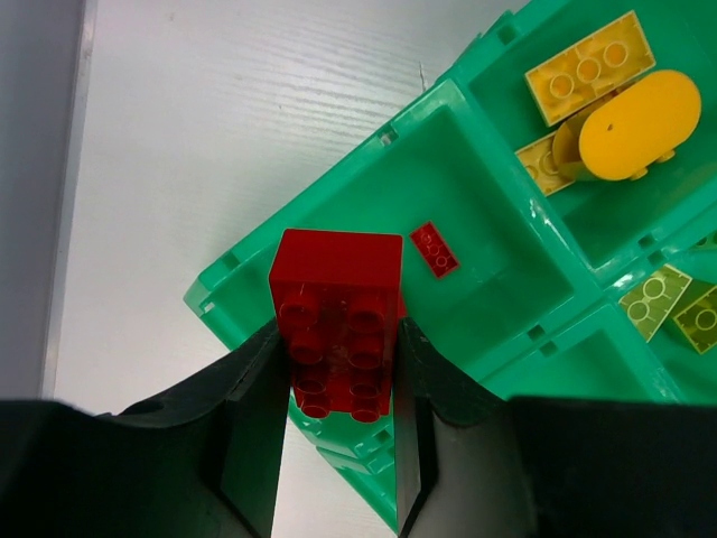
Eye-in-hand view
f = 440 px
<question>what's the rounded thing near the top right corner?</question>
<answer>a yellow-orange oval toy brick</answer>
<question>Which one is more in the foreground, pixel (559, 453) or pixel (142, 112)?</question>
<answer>Pixel (559, 453) sits closer.</answer>
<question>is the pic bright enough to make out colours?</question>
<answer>yes, colours are clear</answer>
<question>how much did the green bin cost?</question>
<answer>Can't tell the price of the bin from a photo.</answer>
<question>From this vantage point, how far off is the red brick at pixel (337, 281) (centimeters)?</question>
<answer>About 10.0 cm.</answer>
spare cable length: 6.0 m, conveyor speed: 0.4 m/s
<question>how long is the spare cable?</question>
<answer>The spare cable is 6.0 m long.</answer>
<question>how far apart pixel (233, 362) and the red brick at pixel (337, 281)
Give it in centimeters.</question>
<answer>Somewhere around 3.0 cm.</answer>
